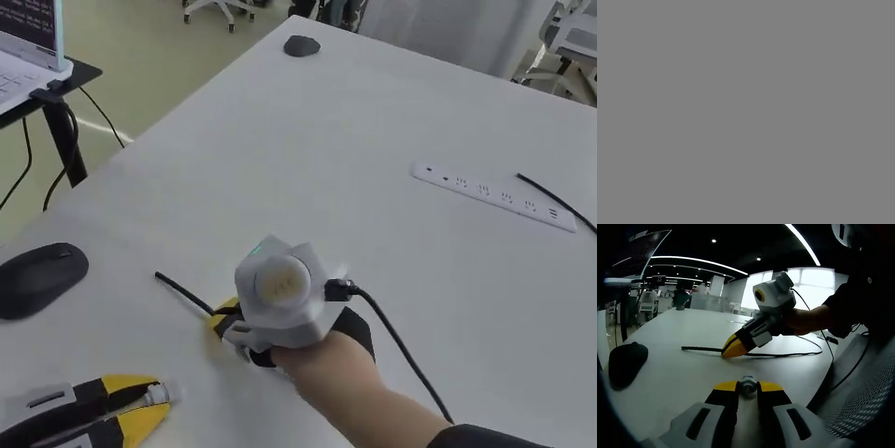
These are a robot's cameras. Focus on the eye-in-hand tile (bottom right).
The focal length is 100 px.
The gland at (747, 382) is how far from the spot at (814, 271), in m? 3.310 m.
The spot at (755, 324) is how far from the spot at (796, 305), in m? 2.871 m.
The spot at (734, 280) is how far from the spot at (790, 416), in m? 6.961 m.
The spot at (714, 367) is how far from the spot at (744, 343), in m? 0.067 m.
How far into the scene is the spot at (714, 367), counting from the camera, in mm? 157 mm.
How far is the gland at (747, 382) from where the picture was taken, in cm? 10.6 cm.
